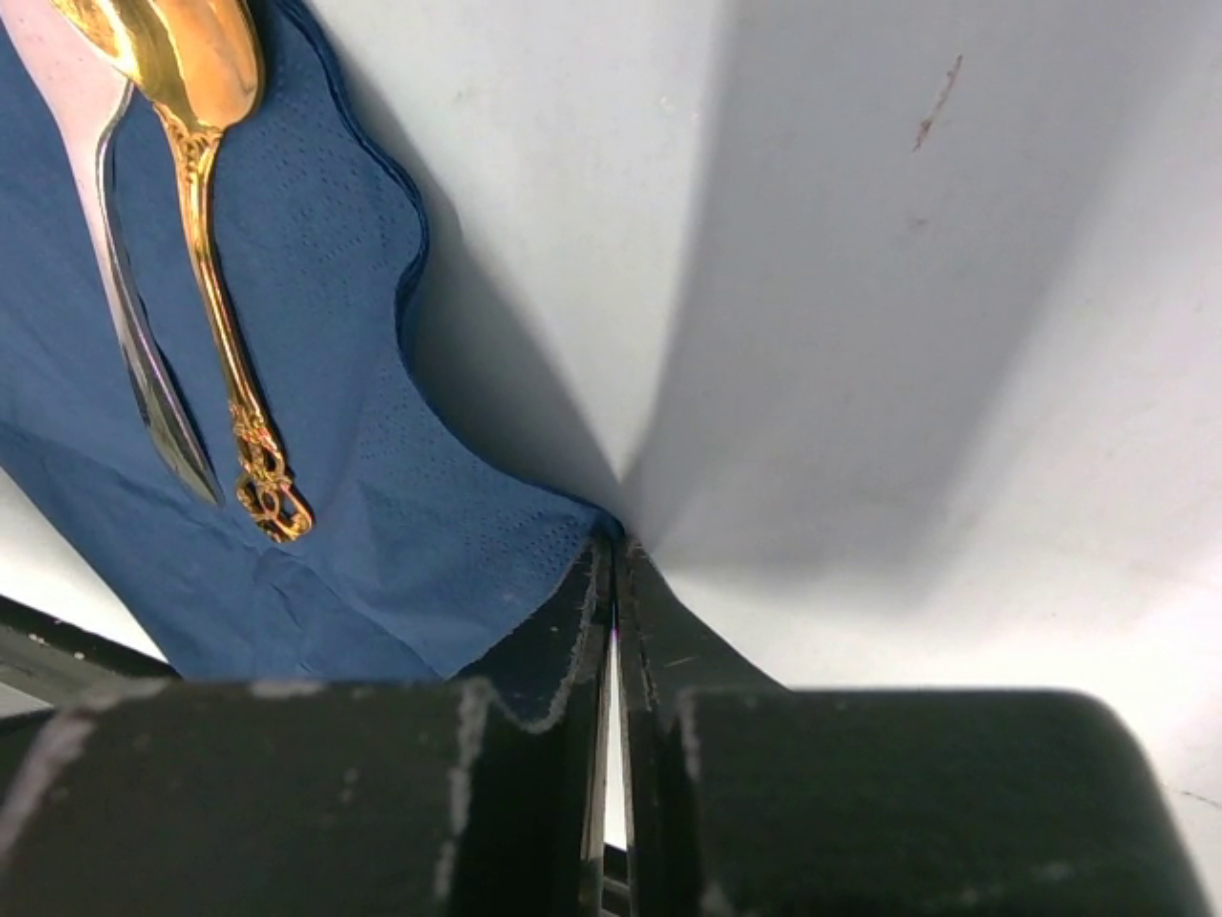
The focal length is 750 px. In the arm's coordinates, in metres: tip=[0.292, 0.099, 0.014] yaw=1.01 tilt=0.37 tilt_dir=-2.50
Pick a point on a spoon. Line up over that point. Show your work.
Spoon: pixel (201, 230)
Where the gripper would land: (619, 534)
Gap right in the image ≈ -0.071 m
Gap up in the image ≈ 0.060 m
Image right, in the arm's axes = (cos(yaw), sin(yaw)) = (cos(1.01), sin(1.01)) = (0.532, 0.847)
Image up, in the arm's axes = (-sin(yaw), cos(yaw)) = (-0.847, 0.532)
Move = gap right · image right + gap up · image up = -0.071 · (0.532, 0.847) + 0.060 · (-0.847, 0.532) = (-0.089, -0.028) m
New position = tip + move = (0.292, 0.099) + (-0.089, -0.028) = (0.203, 0.071) m
Distance to move = √((-0.089)² + (-0.028)²) = 0.093 m
Lined up before the move (within 0.02 m)? 0.093 ≥ 0.02, so no
